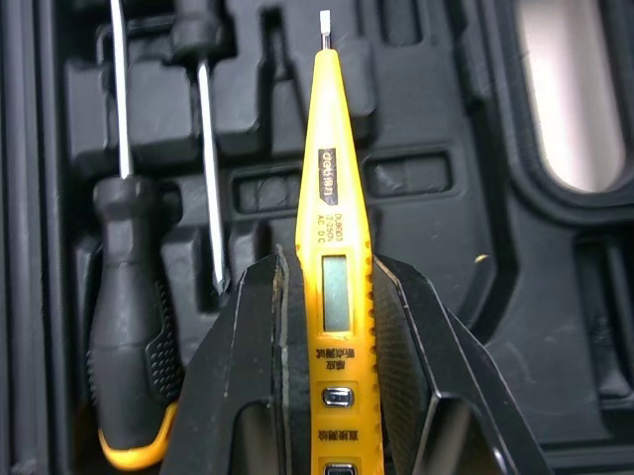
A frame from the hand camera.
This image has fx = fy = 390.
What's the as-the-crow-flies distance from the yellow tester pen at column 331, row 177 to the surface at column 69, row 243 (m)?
Roughly 0.079 m
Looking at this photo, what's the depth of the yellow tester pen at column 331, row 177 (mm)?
Roughly 98 mm
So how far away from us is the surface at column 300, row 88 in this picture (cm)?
Roughly 11.5 cm
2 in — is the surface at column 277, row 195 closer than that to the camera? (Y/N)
N
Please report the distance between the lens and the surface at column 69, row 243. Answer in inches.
Roughly 4.4 in
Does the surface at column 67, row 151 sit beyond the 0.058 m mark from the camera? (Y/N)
Y
